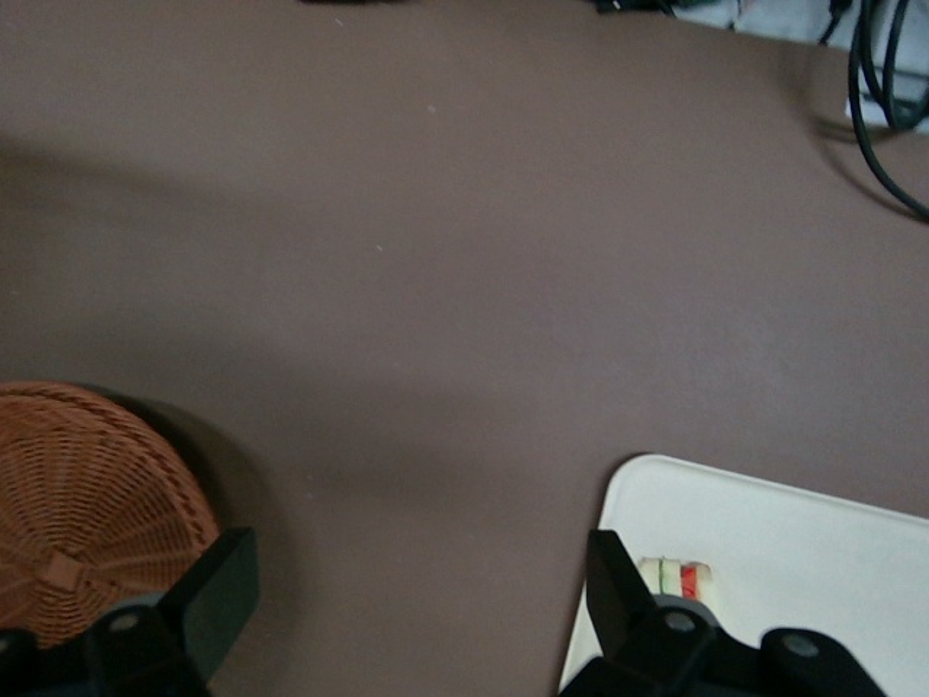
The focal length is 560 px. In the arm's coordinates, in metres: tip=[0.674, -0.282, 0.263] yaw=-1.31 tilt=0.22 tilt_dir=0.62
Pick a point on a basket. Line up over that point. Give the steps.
Basket: pixel (80, 494)
Where the gripper would land: (478, 440)
Gap right in the picture ≈ -0.302 m
Gap up in the picture ≈ -0.038 m
Picture right, in the arm's axes = (cos(yaw), sin(yaw)) = (cos(-1.31), sin(-1.31)) = (0.258, -0.966)
Picture up, in the arm's axes = (-sin(yaw), cos(yaw)) = (0.966, 0.258)
Move = gap right × picture right + gap up × picture up = -0.302 × (0.258, -0.966) + (-0.038) × (0.966, 0.258) = (-0.115, 0.282) m
Goal = tip + move = (0.674, -0.282) + (-0.115, 0.282) = (0.559, 0.000) m
Length of the move = √((-0.115)² + 0.282²) = 0.305 m
Lined up already (within 0.02 m)? 0.305 ≥ 0.02, so no
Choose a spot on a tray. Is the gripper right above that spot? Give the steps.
Tray: pixel (813, 530)
Where the gripper would land: (478, 440)
Gap right in the picture ≈ 0.238 m
Gap up in the picture ≈ -0.065 m
Picture right, in the arm's axes = (cos(yaw), sin(yaw)) = (cos(-1.31), sin(-1.31)) = (0.258, -0.966)
Picture up, in the arm's axes = (-sin(yaw), cos(yaw)) = (0.966, 0.258)
Move = gap right × picture right + gap up × picture up = 0.238 × (0.258, -0.966) + (-0.065) × (0.966, 0.258) = (-0.001, -0.247) m
Goal = tip + move = (0.674, -0.282) + (-0.001, -0.247) = (0.673, -0.529) m
Length of the move = √((-0.001)² + (-0.247)²) = 0.247 m
Lined up (within 0.02 m)? 0.247 ≥ 0.02, so no
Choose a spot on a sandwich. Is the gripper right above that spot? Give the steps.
Sandwich: pixel (680, 575)
Where the gripper would land: (478, 440)
Gap right in the picture ≈ 0.144 m
Gap up in the picture ≈ -0.096 m
Picture right, in the arm's axes = (cos(yaw), sin(yaw)) = (cos(-1.31), sin(-1.31)) = (0.258, -0.966)
Picture up, in the arm's axes = (-sin(yaw), cos(yaw)) = (0.966, 0.258)
Move = gap right × picture right + gap up × picture up = 0.144 × (0.258, -0.966) + (-0.096) × (0.966, 0.258) = (-0.056, -0.164) m
Goal = tip + move = (0.674, -0.282) + (-0.056, -0.164) = (0.618, -0.446) m
Length of the move = √((-0.056)² + (-0.164)²) = 0.173 m
Lined up (within 0.02 m)? 0.173 ≥ 0.02, so no
